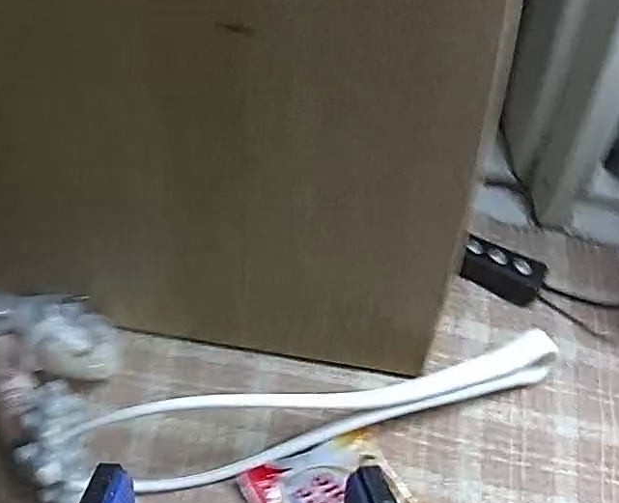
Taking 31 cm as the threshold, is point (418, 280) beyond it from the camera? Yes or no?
No.
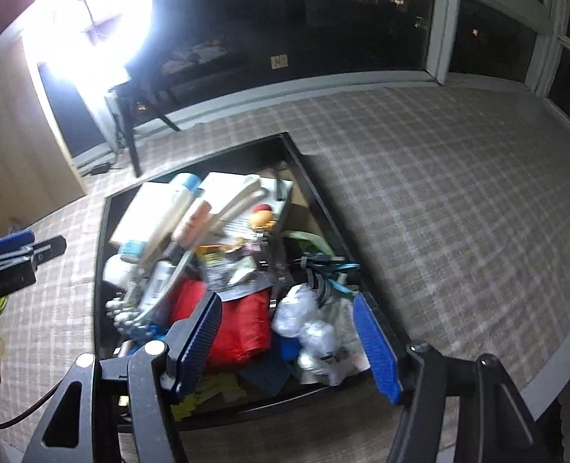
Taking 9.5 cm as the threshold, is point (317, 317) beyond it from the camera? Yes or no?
Yes.
